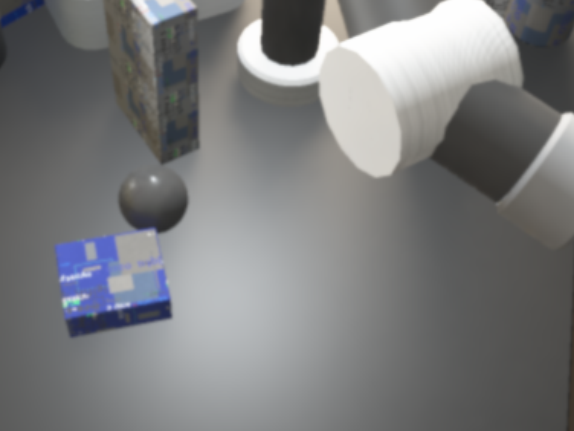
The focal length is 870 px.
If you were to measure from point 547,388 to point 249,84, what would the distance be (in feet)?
1.221

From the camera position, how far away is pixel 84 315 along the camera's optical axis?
633mm

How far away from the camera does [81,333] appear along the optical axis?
2.139ft

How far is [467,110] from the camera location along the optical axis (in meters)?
0.439

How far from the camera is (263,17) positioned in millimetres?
773

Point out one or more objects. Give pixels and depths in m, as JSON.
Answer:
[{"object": "ball", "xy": [153, 197], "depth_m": 0.675}]

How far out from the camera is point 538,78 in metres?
0.859

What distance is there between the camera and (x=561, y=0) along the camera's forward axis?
2.734 feet

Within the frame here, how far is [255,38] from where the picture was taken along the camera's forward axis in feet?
2.675

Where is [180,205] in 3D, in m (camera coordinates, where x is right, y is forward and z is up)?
(-0.084, 0.689, 0.008)

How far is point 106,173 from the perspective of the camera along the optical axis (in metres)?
0.752

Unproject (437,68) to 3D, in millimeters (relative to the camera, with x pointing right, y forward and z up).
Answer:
(74, 434, 73)
